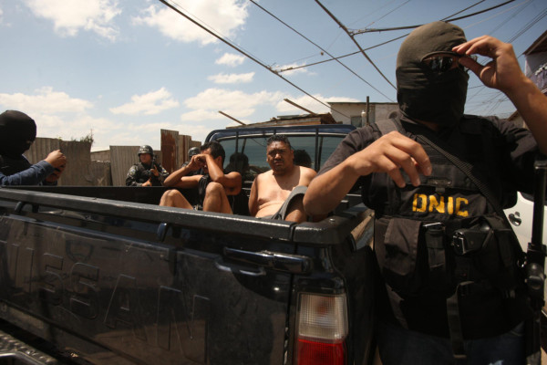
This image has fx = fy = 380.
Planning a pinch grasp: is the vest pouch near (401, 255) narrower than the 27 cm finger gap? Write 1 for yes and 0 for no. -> 1
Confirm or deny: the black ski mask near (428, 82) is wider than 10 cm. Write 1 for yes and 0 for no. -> 1
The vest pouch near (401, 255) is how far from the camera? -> Approximately 94.4 cm
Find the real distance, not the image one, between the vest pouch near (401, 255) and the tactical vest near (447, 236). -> Approximately 12.2 cm
